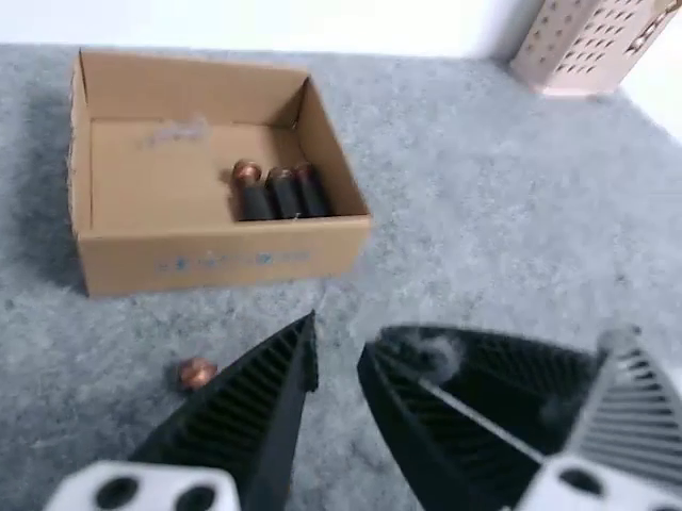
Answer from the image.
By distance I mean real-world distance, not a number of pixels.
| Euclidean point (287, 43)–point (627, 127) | 41.3 centimeters |
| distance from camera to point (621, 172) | 50.1 centimeters |
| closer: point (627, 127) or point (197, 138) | Point (197, 138) |
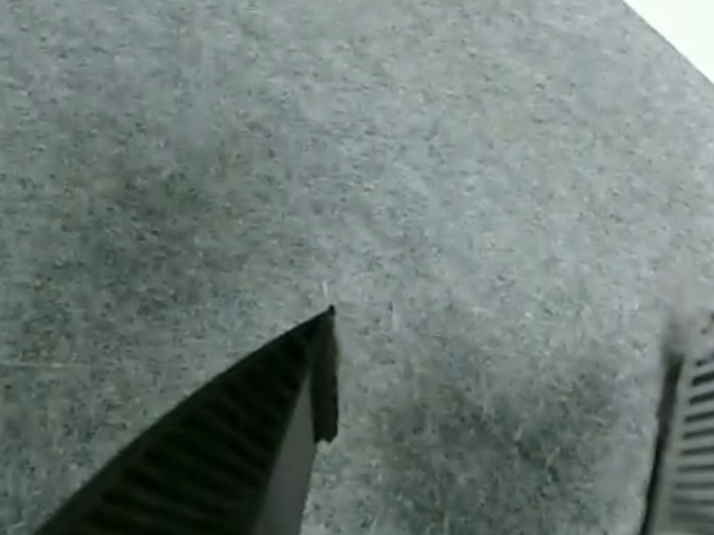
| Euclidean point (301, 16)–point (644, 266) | 22.0 centimeters |
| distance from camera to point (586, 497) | 32.5 centimeters |
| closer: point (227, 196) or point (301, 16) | Point (227, 196) |
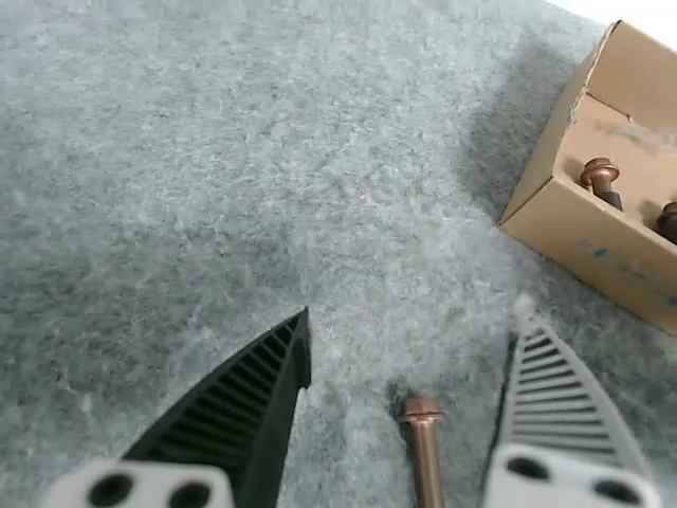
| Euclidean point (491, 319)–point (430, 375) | 4.5 centimeters |
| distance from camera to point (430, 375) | 21.2 centimeters |
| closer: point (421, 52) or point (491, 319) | Point (491, 319) |
